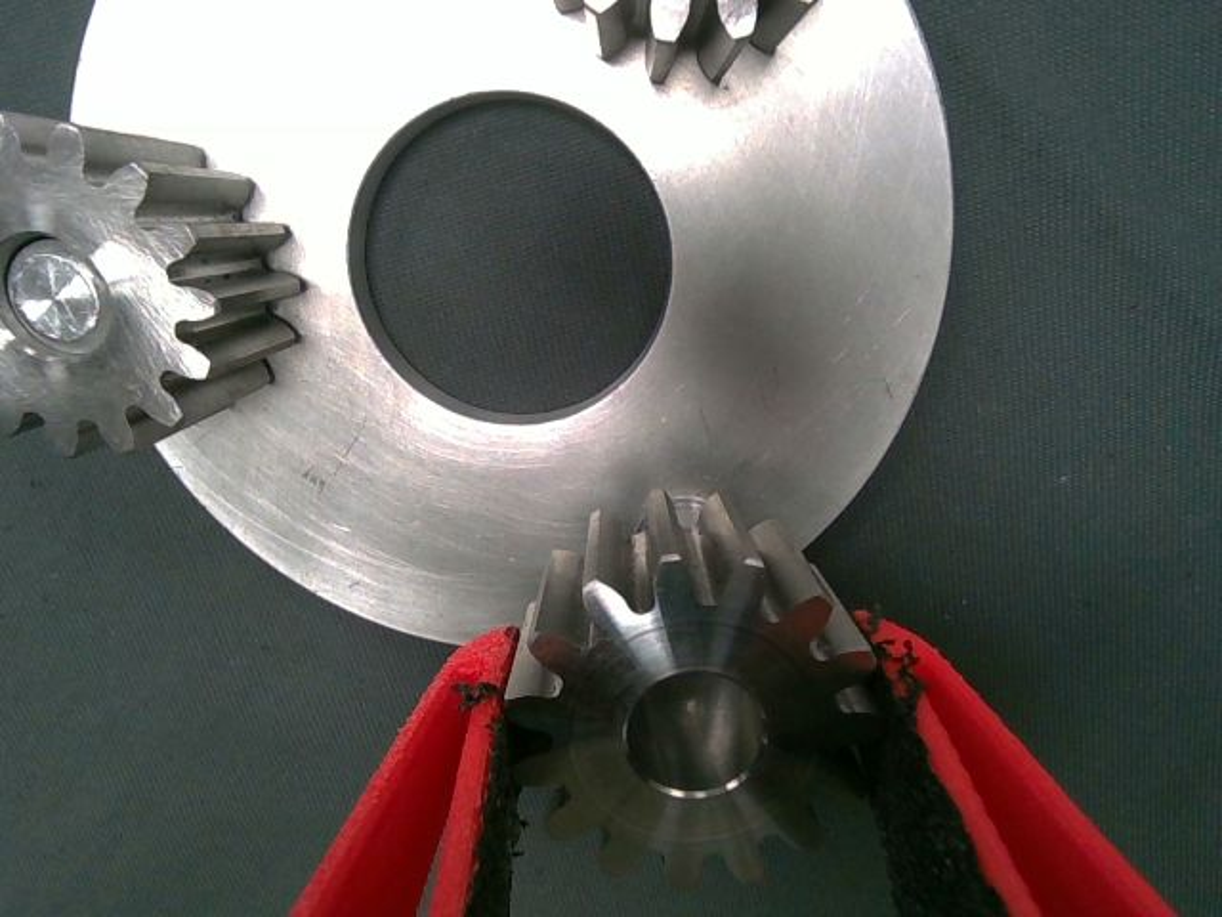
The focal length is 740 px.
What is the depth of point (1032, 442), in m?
0.132
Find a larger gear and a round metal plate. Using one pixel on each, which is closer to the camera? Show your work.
Larger gear: pixel (138, 325), depth: about 9.3 cm
Round metal plate: pixel (417, 511), depth: about 12.8 cm
Comparison: 9.3 < 12.8
Closer: larger gear
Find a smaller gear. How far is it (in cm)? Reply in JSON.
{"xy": [663, 33], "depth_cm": 9.7}
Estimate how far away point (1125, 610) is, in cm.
14.2
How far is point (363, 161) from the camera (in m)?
0.113
